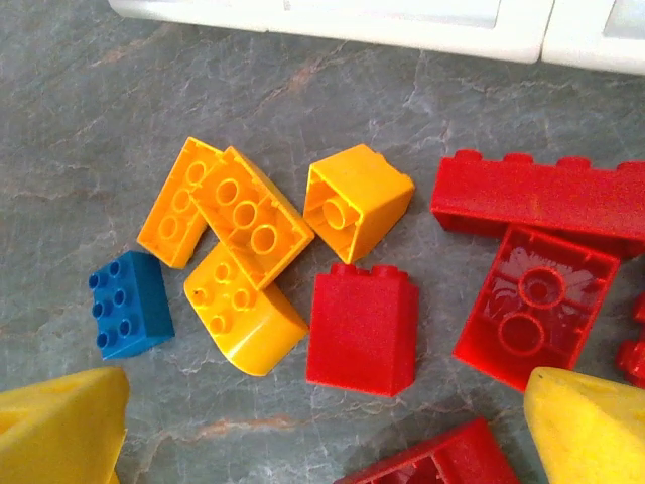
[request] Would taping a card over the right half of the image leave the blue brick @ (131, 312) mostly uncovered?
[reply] yes
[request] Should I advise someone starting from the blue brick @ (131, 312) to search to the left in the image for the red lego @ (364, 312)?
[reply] no
